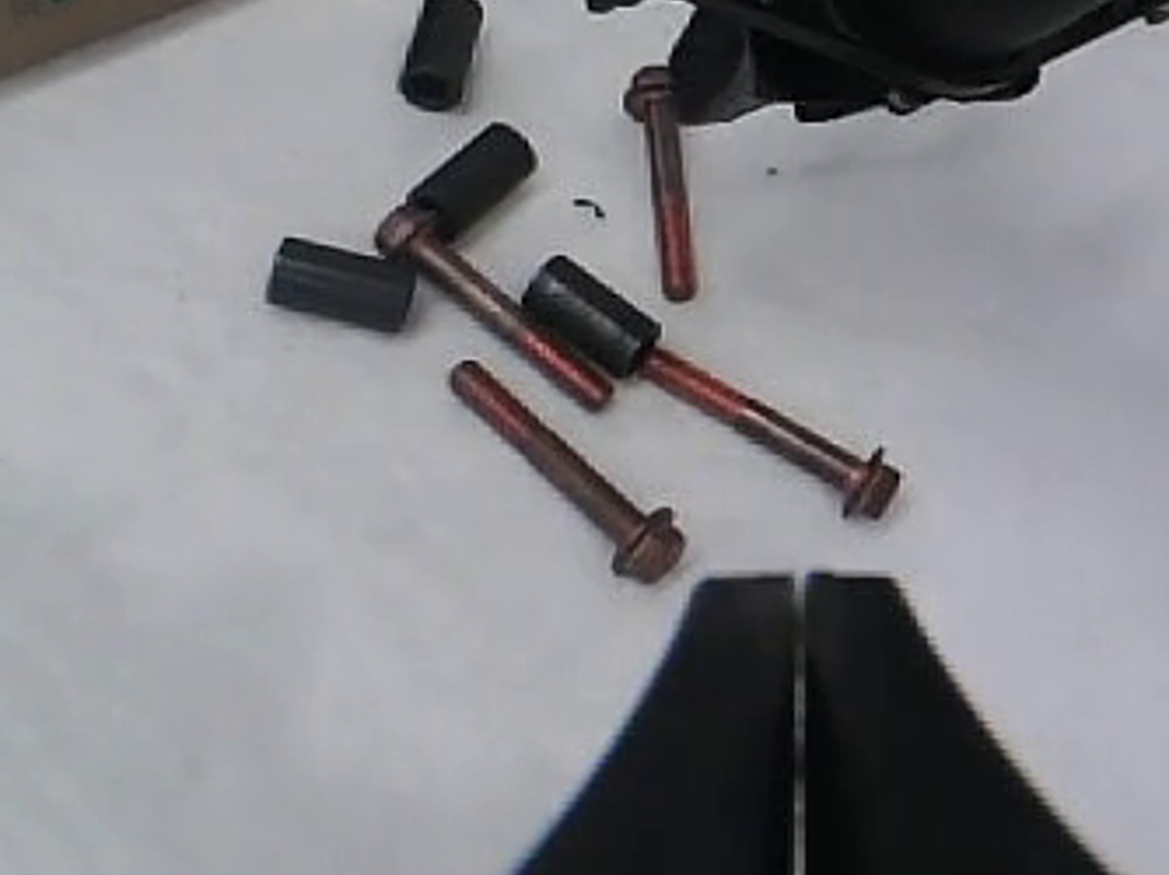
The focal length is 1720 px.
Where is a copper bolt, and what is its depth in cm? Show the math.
Pixel: (407, 232)
Opposite edges: (385, 219), (611, 390)
Size in pixels = sqrt((611 - 385)^2 + (390 - 219)^2) = 283 px
True size ≈ 7.2 cm
Distance from the camera = focal length * true size / size in pixels = 1720 * 7.2 / 283 = 43.8 cm
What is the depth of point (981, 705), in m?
0.417
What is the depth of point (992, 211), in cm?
51.5
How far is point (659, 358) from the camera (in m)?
0.444
